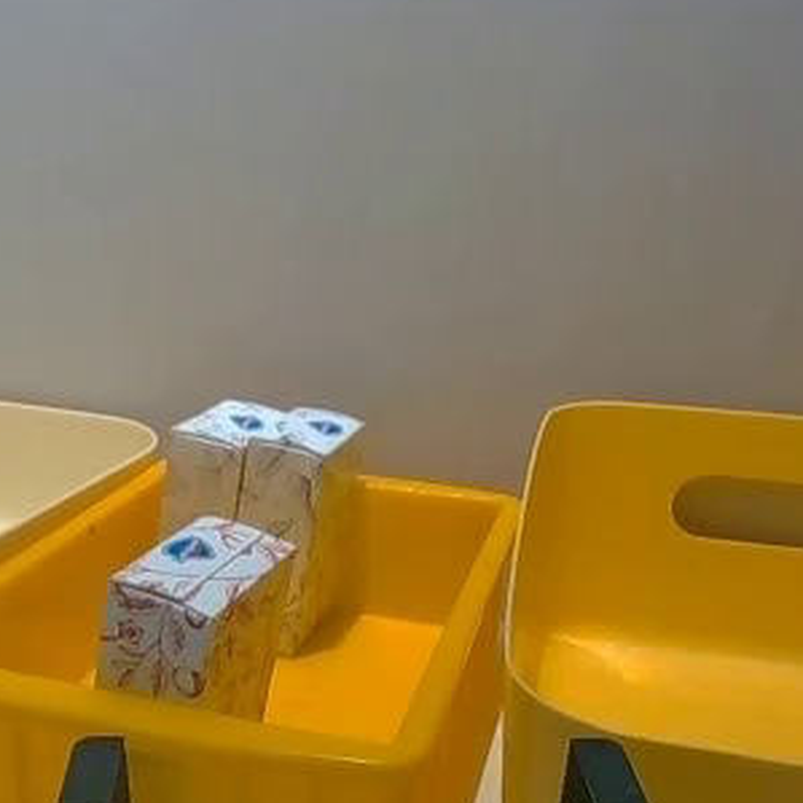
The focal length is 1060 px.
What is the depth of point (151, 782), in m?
0.31
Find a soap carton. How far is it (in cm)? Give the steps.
Position in the image: (299, 468)
Opposite edges: (285, 654), (303, 410)
Span in pixels = sqrt((303 - 285)^2 + (654 - 410)^2) = 245 px
Real span ≈ 10.9 cm
Depth = focal length * real span / span in pixels = 1060 * 10.9 / 245 = 47.2 cm
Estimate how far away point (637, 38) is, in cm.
42.7
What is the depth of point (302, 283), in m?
0.52
